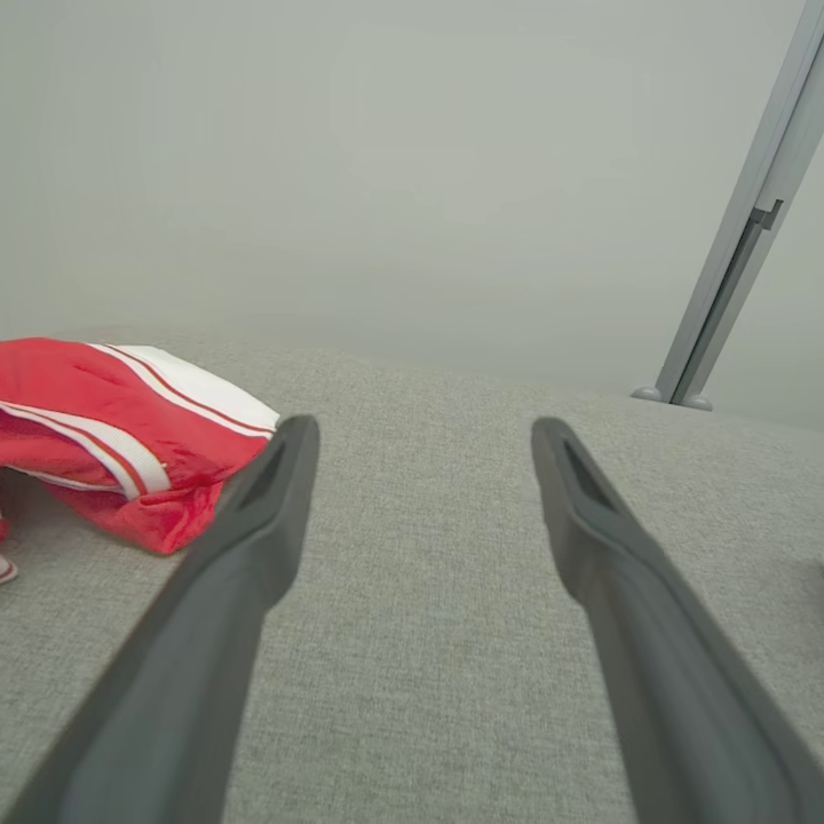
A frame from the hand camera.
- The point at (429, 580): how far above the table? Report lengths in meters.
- 0.000 m
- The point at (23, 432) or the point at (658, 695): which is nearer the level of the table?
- the point at (23, 432)
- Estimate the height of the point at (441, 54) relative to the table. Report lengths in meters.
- 0.200 m
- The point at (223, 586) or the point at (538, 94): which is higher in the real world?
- the point at (538, 94)
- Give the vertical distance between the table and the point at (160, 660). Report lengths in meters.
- 0.150 m
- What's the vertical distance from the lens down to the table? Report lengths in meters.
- 0.209 m
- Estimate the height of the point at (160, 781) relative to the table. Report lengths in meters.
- 0.150 m
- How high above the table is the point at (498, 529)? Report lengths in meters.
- 0.000 m
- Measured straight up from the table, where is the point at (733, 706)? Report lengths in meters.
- 0.156 m
